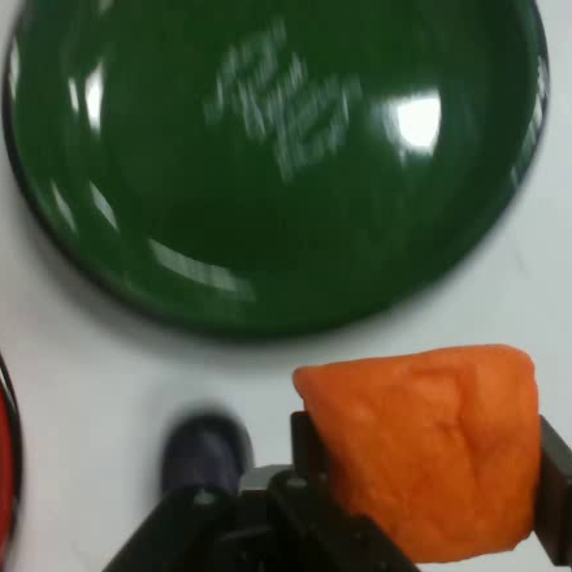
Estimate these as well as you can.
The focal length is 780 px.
What would you say the width of the orange block located at 430,434 is (centimetres)? Number only.
4.1

Which of the orange block located at 430,434 and the green plate located at 259,168 is the camera farther from?
green plate

